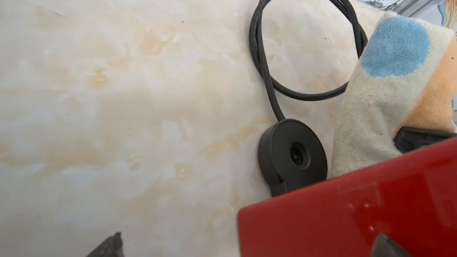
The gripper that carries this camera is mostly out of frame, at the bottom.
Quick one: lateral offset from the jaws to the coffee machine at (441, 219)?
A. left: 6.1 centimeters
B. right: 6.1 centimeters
B
